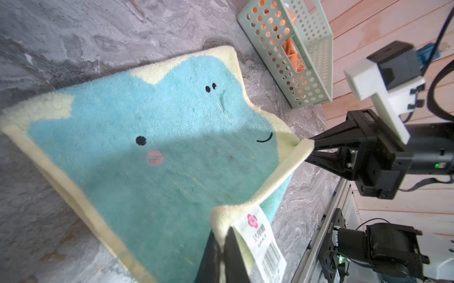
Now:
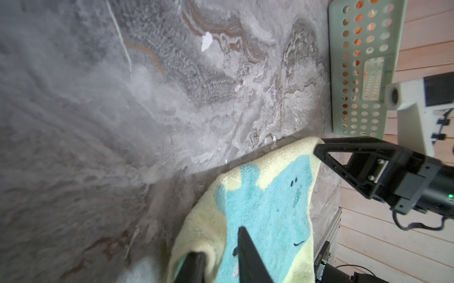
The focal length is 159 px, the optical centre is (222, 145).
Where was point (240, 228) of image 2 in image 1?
moved
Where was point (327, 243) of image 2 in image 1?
[337, 209]
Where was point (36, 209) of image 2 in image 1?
[37, 202]
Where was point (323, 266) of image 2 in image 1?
[337, 231]
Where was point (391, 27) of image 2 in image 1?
[282, 16]
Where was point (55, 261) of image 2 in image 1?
[54, 232]
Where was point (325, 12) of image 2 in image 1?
[236, 24]
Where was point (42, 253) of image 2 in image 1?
[45, 228]
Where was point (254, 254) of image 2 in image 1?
on the gripper
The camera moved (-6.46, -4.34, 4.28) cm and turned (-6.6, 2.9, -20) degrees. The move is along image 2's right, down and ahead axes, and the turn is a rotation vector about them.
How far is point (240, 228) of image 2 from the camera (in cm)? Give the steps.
In image 1: it moved, so can't triangulate
Estimated depth ≈ 9.1 cm
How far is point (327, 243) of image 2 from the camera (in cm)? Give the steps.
In image 1: (337, 209)
Lens distortion: small, but non-square pixels can throw off triangulation
Estimated depth ≈ 46.3 cm
